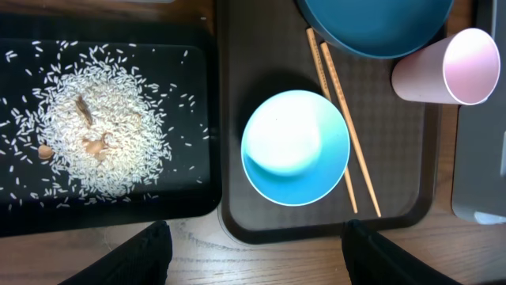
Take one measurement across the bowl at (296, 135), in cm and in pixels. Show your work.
Real size ≈ 12.1 cm
Edges: (295, 90), (295, 205)
Apparent size = 205 - 90 = 115 px
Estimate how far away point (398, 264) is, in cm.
6.2
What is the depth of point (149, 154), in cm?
27.6
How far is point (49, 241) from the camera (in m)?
0.27
